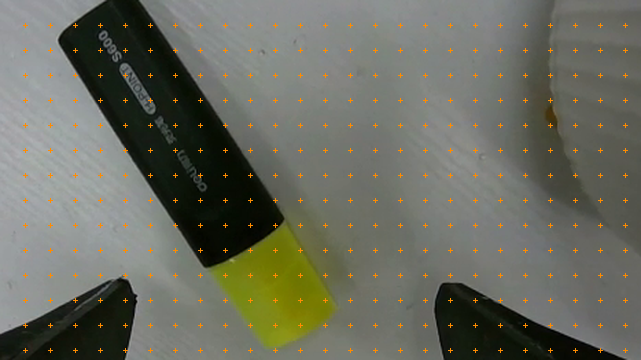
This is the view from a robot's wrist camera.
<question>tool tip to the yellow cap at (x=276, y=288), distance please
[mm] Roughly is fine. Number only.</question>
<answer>4</answer>
